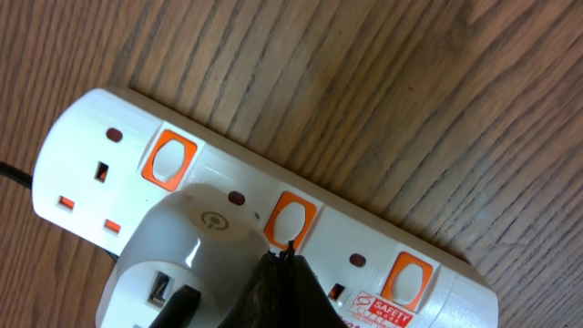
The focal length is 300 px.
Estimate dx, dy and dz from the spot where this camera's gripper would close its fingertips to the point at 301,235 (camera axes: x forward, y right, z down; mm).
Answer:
(24, 5, -6)

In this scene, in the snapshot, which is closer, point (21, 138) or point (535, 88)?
point (535, 88)

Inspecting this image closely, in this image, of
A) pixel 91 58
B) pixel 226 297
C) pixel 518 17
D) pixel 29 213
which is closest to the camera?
pixel 226 297

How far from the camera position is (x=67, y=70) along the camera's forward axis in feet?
0.446

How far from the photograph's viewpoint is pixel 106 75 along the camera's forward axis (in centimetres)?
13.4

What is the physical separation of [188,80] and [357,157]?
83 mm

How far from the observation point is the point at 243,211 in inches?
4.47

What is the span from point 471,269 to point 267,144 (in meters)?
0.109

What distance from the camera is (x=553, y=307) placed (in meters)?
0.141

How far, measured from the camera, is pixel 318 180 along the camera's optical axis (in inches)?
5.38

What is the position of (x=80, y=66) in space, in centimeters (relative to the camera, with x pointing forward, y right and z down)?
(13.5, -9.6, -4.4)

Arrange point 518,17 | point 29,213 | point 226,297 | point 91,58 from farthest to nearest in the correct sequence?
point 29,213
point 91,58
point 518,17
point 226,297

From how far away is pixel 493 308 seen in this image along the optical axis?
120 mm

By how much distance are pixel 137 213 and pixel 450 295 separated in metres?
0.133

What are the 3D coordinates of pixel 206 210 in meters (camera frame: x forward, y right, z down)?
(0.098, -0.027, 0.016)

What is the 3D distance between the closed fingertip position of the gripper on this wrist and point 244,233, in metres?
0.019

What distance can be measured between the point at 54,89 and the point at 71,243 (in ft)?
0.274

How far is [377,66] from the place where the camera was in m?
0.122

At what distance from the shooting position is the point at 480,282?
123 mm

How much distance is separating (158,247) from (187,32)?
89 mm

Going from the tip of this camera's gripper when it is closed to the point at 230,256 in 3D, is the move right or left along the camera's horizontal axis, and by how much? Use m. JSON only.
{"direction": "left", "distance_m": 0.018}

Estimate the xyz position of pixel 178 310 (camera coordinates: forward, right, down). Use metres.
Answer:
(0.081, -0.030, 0.041)

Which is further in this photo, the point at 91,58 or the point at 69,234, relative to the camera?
the point at 69,234

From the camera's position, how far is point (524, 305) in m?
0.143

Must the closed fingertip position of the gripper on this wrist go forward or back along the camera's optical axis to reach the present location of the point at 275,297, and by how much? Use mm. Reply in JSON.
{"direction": "back", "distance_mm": 28}

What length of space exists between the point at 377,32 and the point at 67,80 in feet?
0.464

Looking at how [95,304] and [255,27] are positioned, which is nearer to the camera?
[255,27]
